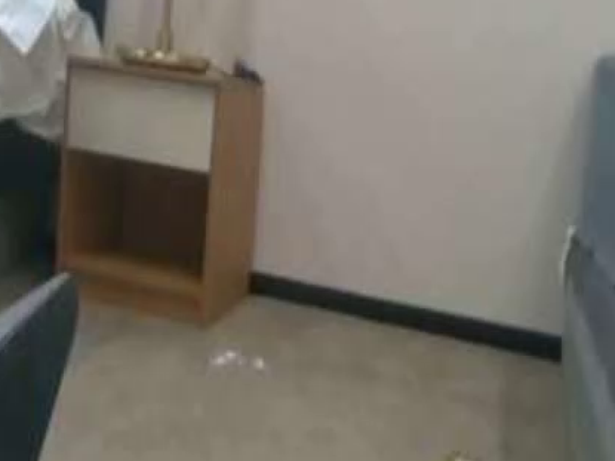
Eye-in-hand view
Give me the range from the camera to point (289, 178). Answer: 194 cm
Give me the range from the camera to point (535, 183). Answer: 178 cm
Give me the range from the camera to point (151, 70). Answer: 165 cm
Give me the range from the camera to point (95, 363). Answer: 142 cm
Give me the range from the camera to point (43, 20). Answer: 146 cm
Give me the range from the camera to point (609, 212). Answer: 157 cm
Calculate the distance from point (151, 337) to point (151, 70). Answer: 45 cm
